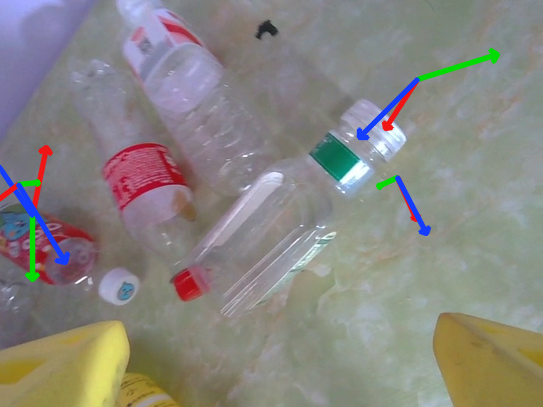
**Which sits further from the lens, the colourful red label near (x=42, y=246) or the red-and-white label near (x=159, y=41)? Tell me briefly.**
the colourful red label

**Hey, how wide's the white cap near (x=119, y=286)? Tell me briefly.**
Probably around 33 mm.

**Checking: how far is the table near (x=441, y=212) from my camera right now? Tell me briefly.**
Depth: 214 mm.

